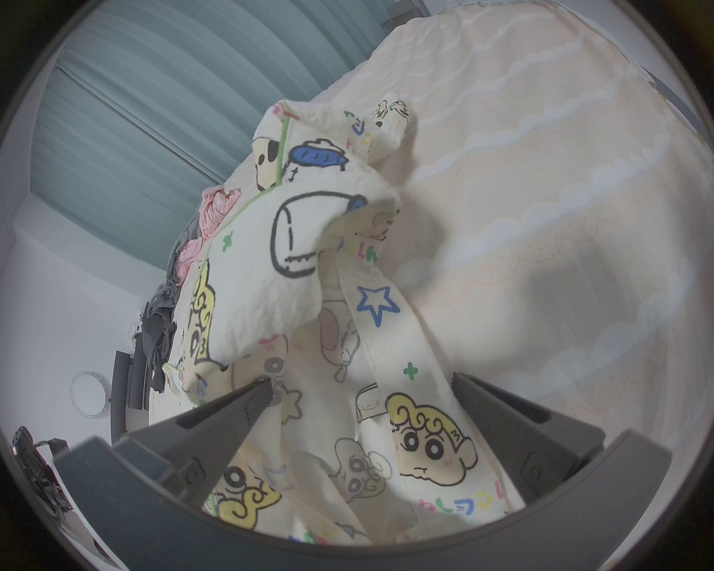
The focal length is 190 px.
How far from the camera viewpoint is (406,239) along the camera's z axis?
0.126 meters

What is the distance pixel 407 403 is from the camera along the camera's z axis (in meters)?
0.082

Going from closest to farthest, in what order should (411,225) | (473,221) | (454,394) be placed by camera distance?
(454,394), (473,221), (411,225)

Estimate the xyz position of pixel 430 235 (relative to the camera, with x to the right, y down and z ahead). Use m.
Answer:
(0.047, -0.032, 0.116)

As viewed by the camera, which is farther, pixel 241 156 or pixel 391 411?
pixel 241 156

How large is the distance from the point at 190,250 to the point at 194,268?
107mm

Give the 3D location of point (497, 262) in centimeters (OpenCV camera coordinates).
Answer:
(7.5, -1.2, 8.8)

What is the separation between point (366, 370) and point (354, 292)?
0.043 m

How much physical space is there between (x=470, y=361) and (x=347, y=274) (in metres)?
0.079

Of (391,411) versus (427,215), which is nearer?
(391,411)

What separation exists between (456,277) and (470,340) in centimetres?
3.5

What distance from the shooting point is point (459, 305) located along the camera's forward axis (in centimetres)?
9.3

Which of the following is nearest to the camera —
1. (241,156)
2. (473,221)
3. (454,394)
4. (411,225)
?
(454,394)

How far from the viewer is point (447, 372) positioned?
0.278ft

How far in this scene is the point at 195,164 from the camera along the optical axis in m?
1.024

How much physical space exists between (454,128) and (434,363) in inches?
7.52

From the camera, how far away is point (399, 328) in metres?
0.098

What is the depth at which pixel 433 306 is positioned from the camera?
10.1 cm

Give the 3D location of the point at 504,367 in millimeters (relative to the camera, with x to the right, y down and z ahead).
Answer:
(68, 38, 71)

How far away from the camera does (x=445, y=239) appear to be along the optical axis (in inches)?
4.32

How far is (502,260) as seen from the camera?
0.285 feet

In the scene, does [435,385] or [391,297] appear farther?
[391,297]

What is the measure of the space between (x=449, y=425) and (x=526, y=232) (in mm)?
106
